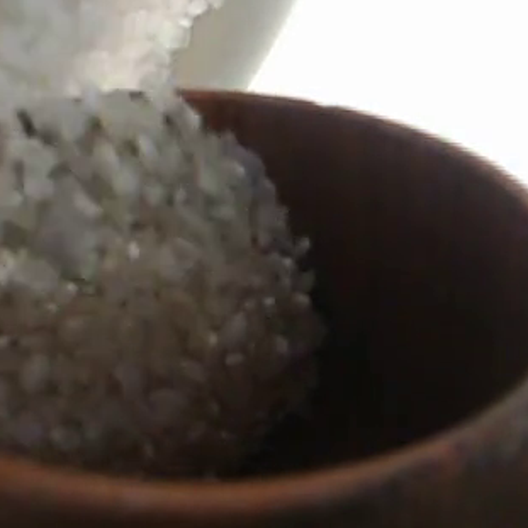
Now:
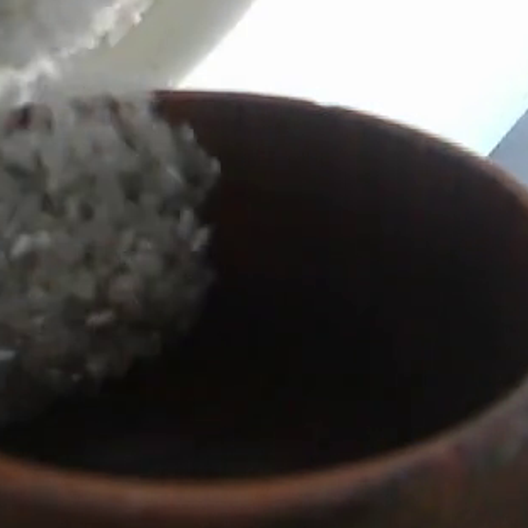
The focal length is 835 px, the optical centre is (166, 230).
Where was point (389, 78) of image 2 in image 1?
hidden
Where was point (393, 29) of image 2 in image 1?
[436, 106]
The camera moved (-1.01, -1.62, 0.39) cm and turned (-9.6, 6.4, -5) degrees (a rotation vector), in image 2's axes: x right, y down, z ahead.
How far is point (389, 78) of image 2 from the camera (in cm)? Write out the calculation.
Same point in image 1: hidden, so can't triangulate
Estimated depth: about 29.9 cm
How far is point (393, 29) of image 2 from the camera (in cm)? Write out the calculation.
Same point in image 1: (436, 106)
Lens distortion: small
Corrected for the turn = (436, 106) rotated by (9.6, -6.4, 5) degrees = (360, -15)
Disparity in y = -15 - 29 = -44 px
Pixels from centre = -15 - 230 = -245 px
Depth = (focal length * move down - pixels from centre * move ahead) / disparity = (835 * (-1.62) - (-245) * 0.39) / (-44) = (-1352.7 - (-95.55)) / (-44) = -1257.15 / (-44) = 28.6 cm
